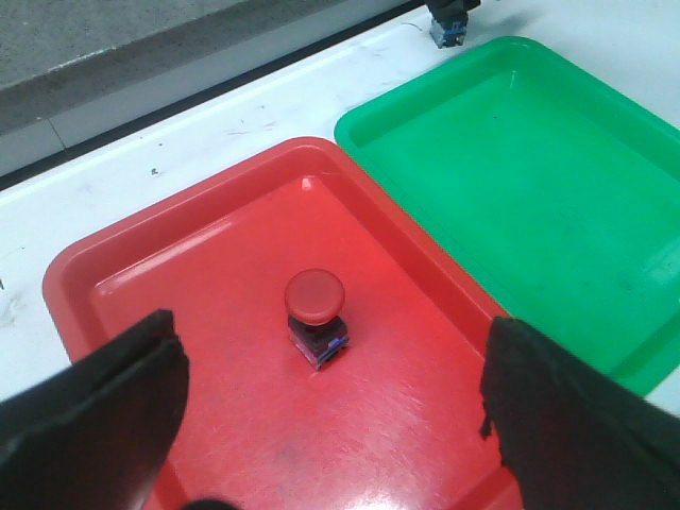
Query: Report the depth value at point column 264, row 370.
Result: Close to 37.3 cm.
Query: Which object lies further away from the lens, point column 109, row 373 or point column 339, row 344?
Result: It would be point column 339, row 344.
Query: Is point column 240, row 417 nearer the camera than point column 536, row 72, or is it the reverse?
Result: Point column 240, row 417, I think.
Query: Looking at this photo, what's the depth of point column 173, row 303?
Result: About 40.6 cm.
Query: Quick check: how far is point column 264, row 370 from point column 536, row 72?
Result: roughly 41.4 cm
